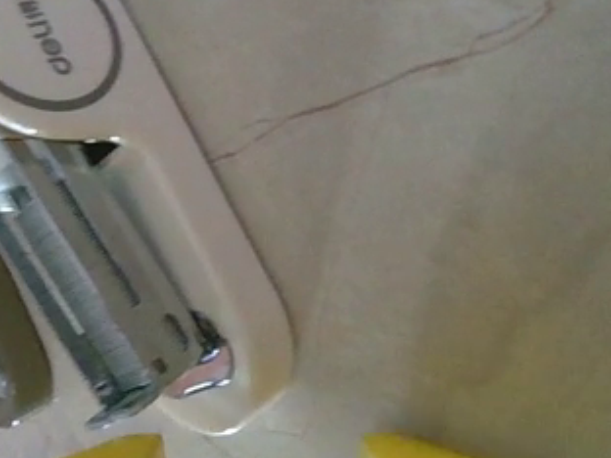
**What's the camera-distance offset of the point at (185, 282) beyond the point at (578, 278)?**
0.023 meters.

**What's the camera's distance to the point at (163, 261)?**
0.094 meters.

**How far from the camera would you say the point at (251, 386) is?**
0.095 meters.

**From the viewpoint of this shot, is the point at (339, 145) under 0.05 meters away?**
No.

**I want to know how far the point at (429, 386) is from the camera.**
0.087 meters.

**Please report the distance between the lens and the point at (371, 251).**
0.085 meters.

